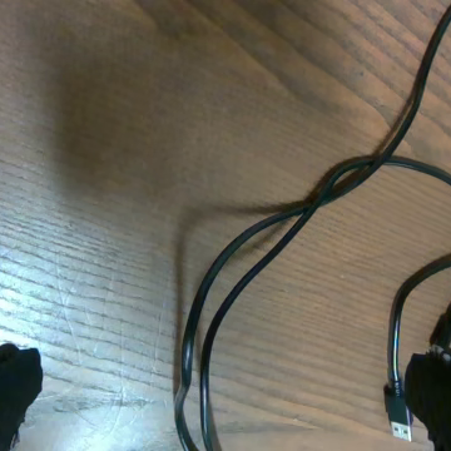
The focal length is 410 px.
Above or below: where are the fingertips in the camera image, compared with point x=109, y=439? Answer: Above.
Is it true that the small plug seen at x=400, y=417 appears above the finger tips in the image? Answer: No.
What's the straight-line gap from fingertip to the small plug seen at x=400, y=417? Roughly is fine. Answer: Roughly 23 cm.
